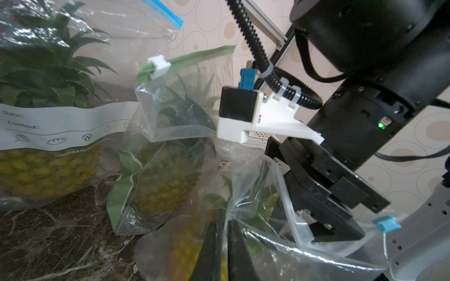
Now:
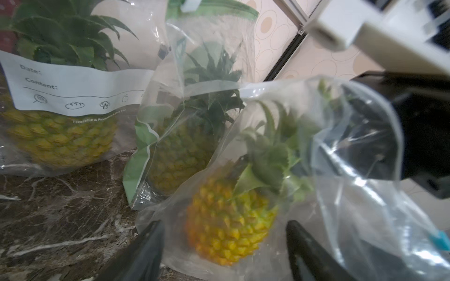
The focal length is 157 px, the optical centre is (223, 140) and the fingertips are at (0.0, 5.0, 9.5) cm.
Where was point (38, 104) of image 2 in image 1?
[20, 143]
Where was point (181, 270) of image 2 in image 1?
out of view
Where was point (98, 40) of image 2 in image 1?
[79, 81]
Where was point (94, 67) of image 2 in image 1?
[75, 105]
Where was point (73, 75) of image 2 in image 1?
[54, 115]
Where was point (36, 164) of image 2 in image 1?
[16, 198]
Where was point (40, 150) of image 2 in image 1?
[21, 184]
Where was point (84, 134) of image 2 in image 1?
[66, 165]
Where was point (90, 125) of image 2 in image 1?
[72, 156]
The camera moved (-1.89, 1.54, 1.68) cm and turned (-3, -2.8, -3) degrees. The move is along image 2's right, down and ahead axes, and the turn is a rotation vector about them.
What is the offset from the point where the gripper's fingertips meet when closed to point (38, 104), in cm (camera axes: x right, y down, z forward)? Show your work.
Same point in image 1: (20, 143)
Lens distortion: small, but non-square pixels can throw off triangulation
Depth by eye ≈ 15.4 cm
Right of the camera ≈ -18.1 cm
Down from the camera ≈ -3.3 cm
From the fingertips = (right, down, depth) - fingertips = (-18.1, -3.3, 15.4) - (0.0, 5.0, 9.5) = (-18.1, -8.3, 5.9) cm
Between the fingers? no
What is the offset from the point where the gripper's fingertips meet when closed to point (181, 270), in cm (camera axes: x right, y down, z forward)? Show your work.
Same point in image 1: out of view, so can't triangulate
Depth by eye ≈ 22.5 cm
Right of the camera ≈ -6.0 cm
Down from the camera ≈ 17.4 cm
From the fingertips = (right, down, depth) - fingertips = (-6.0, 17.4, 22.5) - (0.0, 5.0, 9.5) = (-6.0, 12.4, 13.0) cm
Between the fingers? no
